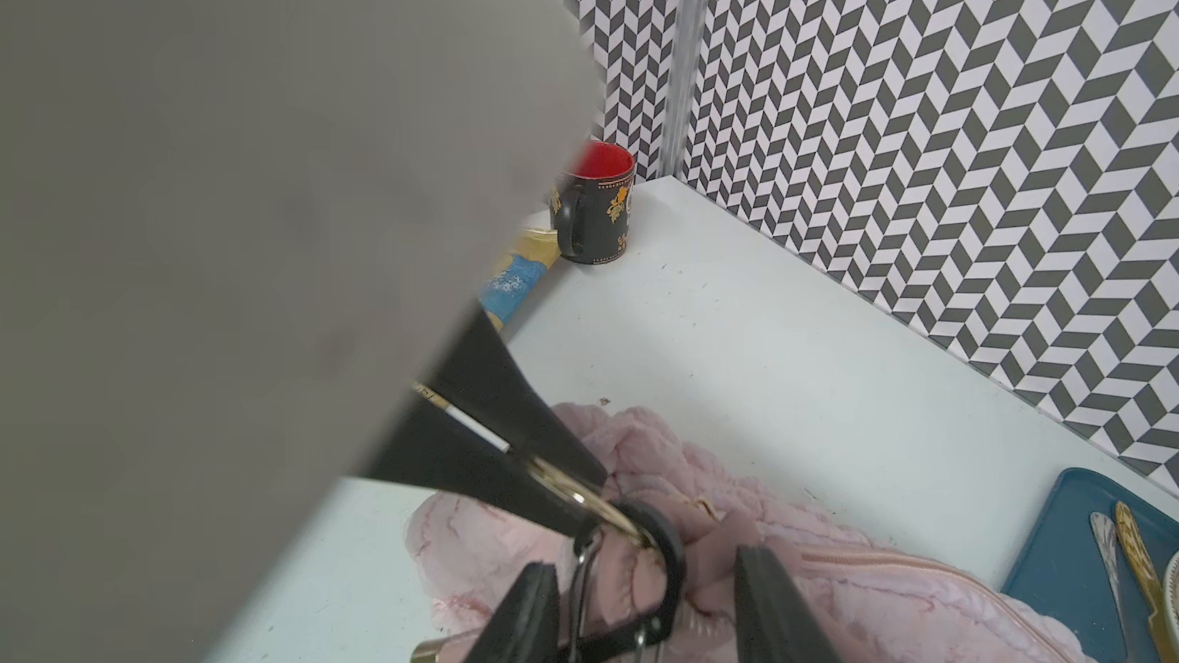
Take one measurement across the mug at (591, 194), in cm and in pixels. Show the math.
Physical span ≈ 14.4 cm
Endpoints: (583, 262), (598, 141)
Apparent span = sqrt((598 - 583)^2 + (262 - 141)^2) = 122 px
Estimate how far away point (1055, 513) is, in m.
0.406
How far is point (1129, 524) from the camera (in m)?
0.397
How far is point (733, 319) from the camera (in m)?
0.555
